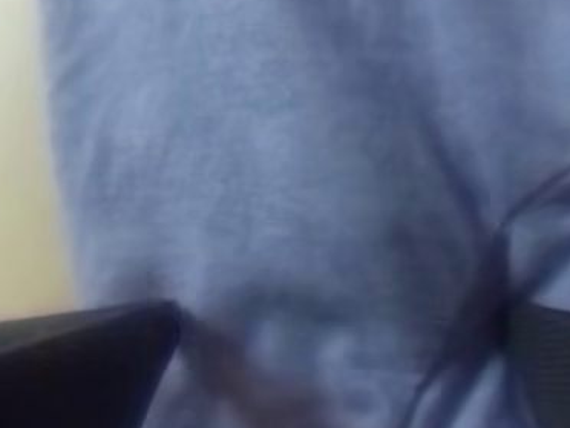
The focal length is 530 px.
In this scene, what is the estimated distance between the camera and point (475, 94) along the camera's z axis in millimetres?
96

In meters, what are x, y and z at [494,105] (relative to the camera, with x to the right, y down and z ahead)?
(0.040, -0.021, 0.095)

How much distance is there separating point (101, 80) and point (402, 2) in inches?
2.82

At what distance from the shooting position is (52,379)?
6.6 cm

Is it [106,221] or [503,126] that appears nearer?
[503,126]

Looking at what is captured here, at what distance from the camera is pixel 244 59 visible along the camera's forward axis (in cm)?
10.8

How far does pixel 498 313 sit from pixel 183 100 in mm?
80

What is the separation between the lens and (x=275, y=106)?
0.106 m

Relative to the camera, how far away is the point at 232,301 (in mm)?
108

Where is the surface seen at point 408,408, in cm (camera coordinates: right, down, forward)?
(2.4, 4.0, 10.0)

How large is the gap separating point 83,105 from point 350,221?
0.231ft

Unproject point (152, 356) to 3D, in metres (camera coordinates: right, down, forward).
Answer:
(-0.026, 0.027, 0.096)

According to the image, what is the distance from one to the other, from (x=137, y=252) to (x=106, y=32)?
0.175ft

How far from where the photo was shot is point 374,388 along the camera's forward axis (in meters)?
0.101

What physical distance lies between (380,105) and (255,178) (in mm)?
29

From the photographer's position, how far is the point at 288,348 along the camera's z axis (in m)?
0.105

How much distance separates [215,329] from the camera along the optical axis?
109mm

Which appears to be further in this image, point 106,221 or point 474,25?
point 106,221

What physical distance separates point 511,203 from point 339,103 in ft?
0.129

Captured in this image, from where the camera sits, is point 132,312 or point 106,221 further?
point 106,221

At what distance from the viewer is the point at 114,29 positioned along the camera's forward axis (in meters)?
0.118
